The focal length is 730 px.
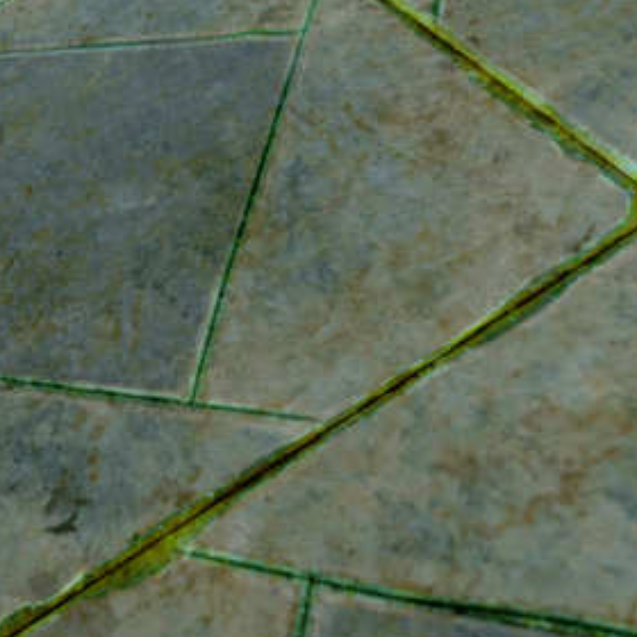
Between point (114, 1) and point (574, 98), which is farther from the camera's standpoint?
point (114, 1)

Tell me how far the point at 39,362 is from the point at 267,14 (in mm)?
726

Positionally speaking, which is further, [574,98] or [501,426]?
[574,98]

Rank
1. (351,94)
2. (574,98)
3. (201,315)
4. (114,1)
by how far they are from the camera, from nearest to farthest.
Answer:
(201,315), (574,98), (351,94), (114,1)

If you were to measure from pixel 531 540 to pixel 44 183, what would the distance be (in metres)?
0.90

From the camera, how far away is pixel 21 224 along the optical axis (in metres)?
1.13

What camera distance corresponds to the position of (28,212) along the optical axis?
3.74ft

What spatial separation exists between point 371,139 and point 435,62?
0.54ft

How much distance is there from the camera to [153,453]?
2.85ft

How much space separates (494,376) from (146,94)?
0.76 m

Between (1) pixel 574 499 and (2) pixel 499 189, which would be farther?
(2) pixel 499 189

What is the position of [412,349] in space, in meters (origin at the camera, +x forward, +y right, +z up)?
(0.92, 0.10, -0.04)

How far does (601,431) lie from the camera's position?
834mm

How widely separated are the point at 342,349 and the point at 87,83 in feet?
2.42

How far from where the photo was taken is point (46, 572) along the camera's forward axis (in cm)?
79

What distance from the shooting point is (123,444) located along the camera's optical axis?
0.88 metres

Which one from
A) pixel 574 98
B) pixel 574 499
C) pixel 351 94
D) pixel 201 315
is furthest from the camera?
pixel 351 94

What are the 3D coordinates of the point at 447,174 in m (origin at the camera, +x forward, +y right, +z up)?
(1.06, 0.16, 0.18)

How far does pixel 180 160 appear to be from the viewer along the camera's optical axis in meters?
1.16

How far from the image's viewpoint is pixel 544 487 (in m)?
0.80

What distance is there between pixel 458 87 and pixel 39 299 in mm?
672

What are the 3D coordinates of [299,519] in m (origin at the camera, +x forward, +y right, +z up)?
(0.81, -0.03, -0.23)

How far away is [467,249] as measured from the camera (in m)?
0.99
